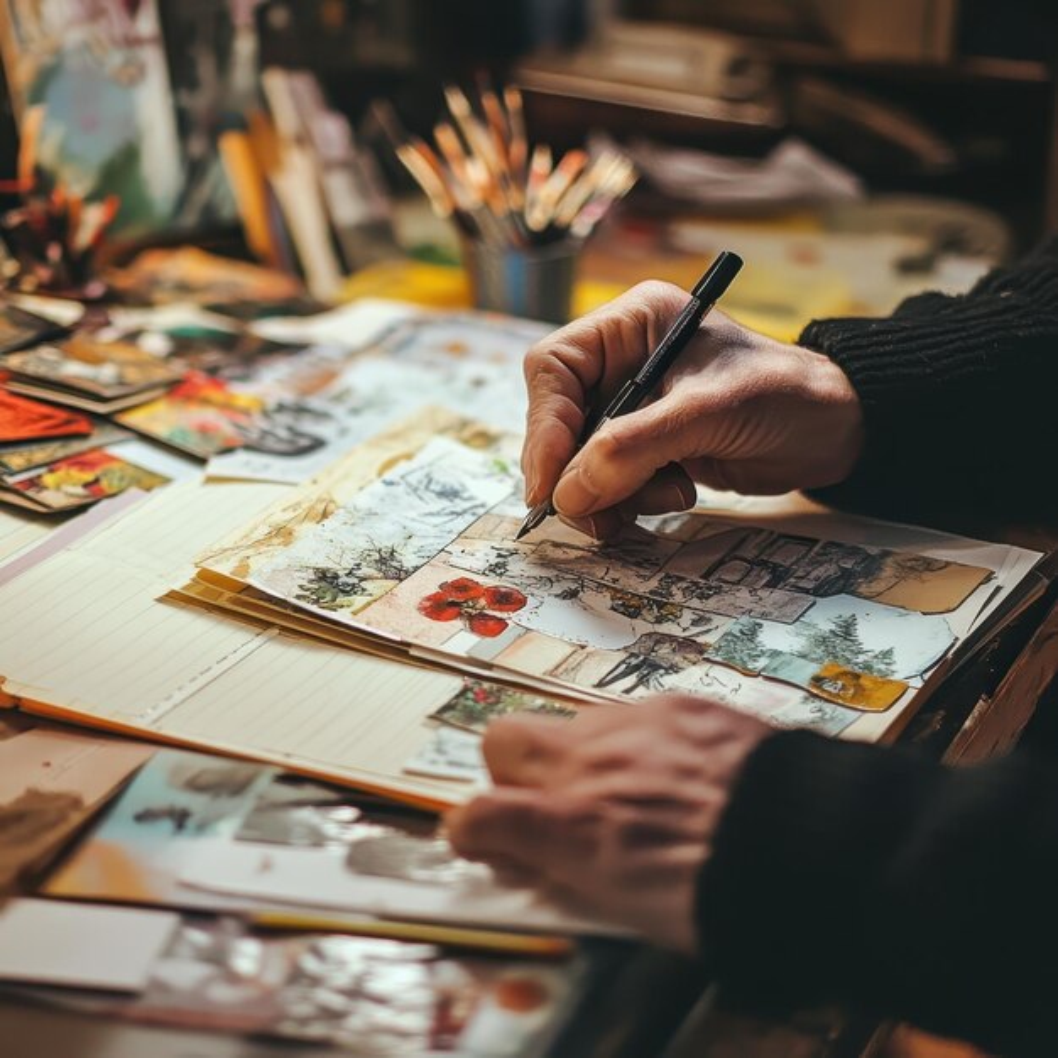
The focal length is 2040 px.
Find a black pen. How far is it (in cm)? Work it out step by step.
Position in the image: (653, 365)
Edges: (518, 538), (737, 257)
Span in the image = sqrt((737 - 518)**2 + (538 - 257)**2) = 356 px
Actual span ~ 12.5 cm
Distance = focal length * actual span / span in the image = 2040 * 12.5 / 356 = 71.6 cm
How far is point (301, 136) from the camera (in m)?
1.047
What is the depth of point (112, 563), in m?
0.693
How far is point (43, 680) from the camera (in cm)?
63.1
